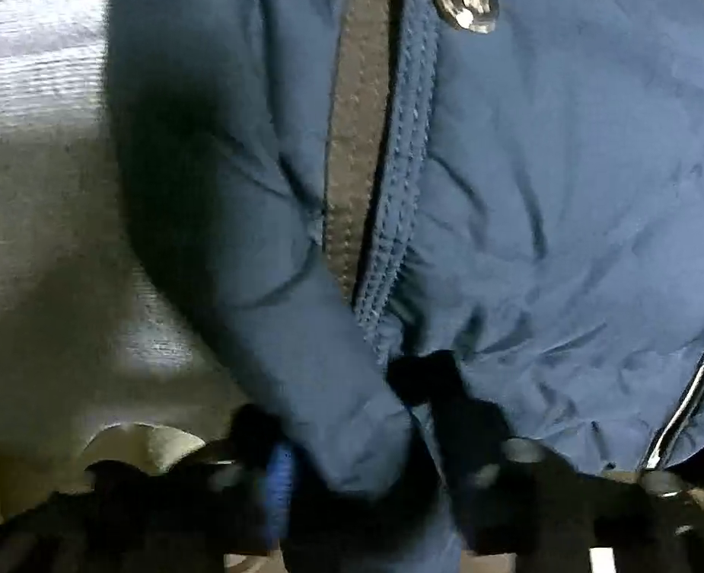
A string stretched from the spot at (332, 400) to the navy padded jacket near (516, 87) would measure 87 mm.
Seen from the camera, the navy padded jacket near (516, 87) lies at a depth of 106 mm.
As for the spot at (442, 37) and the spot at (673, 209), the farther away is the spot at (673, 209).
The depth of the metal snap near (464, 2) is 98 mm.
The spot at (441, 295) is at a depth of 114 mm.
